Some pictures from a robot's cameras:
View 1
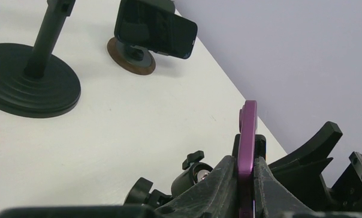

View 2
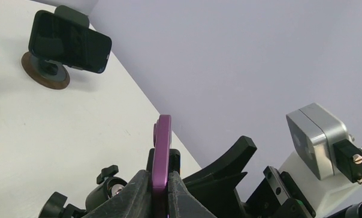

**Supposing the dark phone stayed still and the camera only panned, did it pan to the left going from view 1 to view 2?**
No.

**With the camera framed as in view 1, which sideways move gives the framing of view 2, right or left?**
Right.

